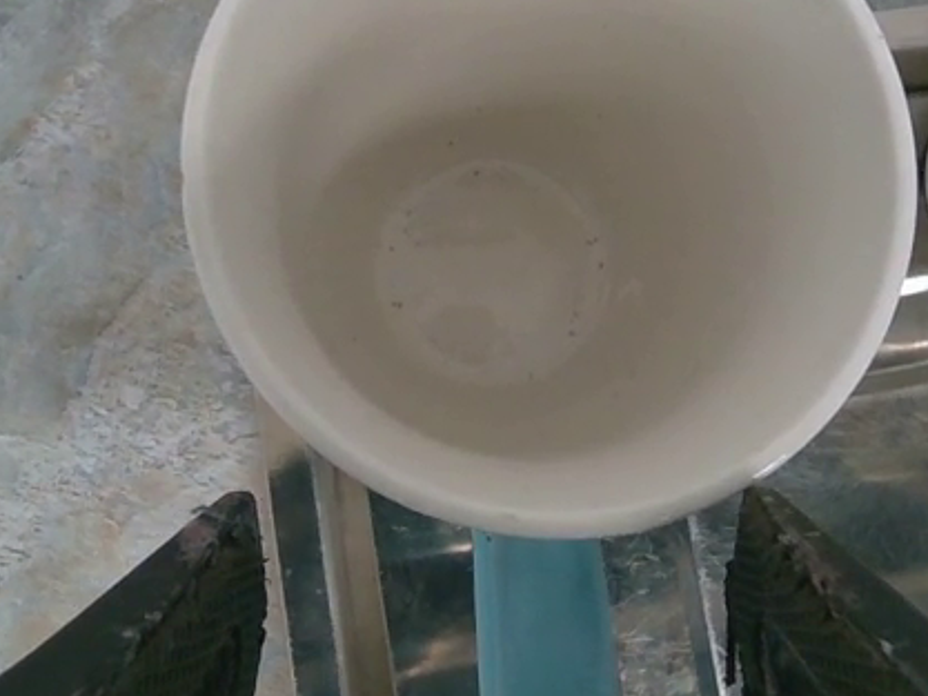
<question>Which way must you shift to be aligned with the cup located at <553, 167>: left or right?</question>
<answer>Right</answer>
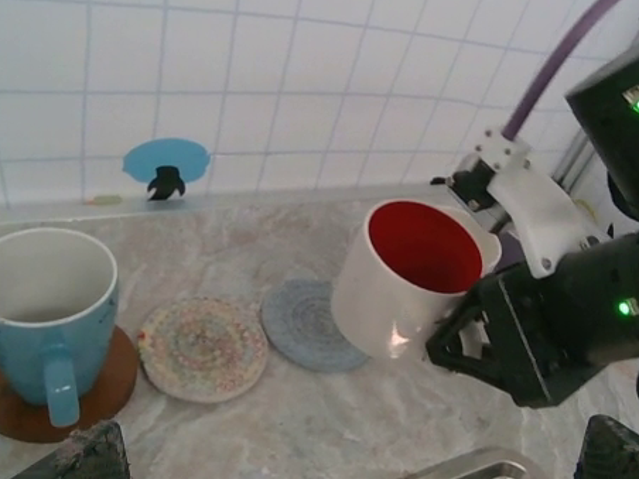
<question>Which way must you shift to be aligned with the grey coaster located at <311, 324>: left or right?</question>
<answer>Left</answer>
